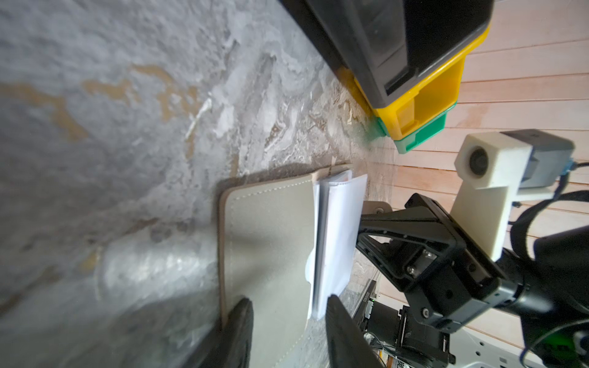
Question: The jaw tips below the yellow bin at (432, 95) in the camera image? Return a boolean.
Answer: True

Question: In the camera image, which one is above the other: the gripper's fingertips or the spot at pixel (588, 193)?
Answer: The spot at pixel (588, 193)

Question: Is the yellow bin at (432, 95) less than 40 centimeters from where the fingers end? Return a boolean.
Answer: True

